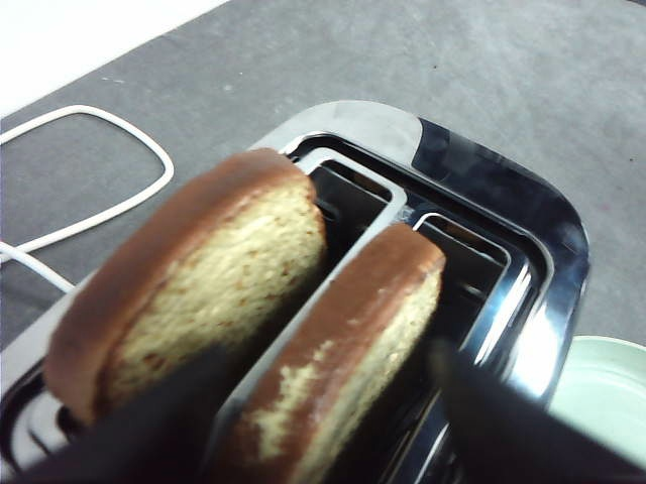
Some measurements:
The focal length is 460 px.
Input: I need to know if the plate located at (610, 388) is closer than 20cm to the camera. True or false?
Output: False.
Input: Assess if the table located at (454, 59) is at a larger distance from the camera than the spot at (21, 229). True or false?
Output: True.
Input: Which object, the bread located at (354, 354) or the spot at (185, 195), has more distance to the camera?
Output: spot at (185, 195)
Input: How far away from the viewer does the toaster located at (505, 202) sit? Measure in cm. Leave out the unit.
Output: 19.8
